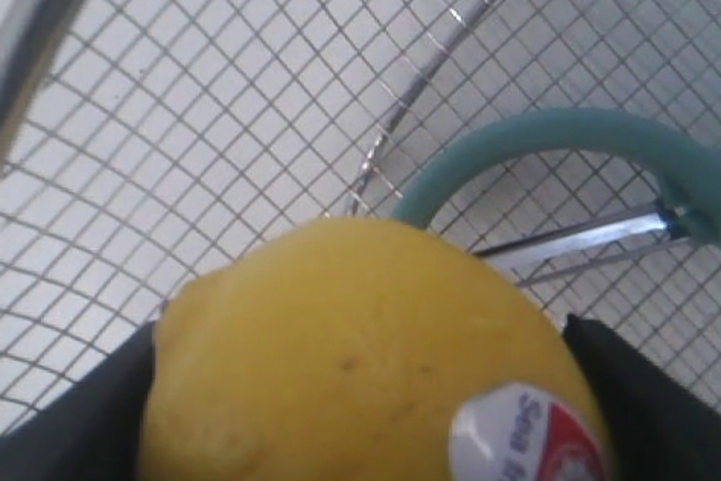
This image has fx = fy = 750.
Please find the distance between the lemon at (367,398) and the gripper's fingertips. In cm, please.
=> 4.3
